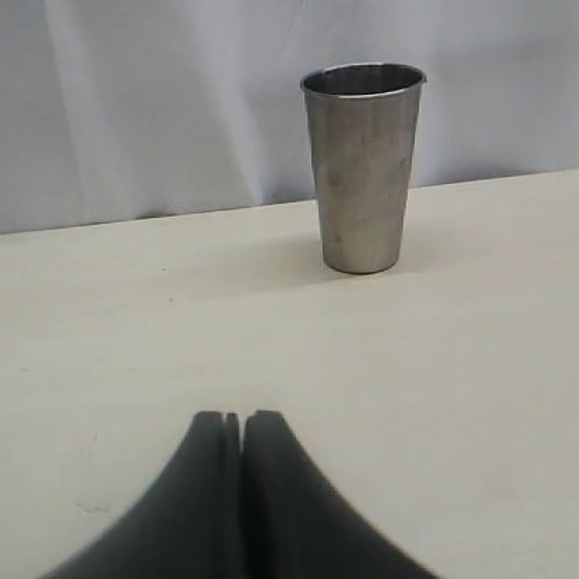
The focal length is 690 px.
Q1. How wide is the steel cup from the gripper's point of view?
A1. approx. 0.072 m

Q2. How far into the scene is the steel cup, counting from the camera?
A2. approx. 0.495 m

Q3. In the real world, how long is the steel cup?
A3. approx. 0.160 m

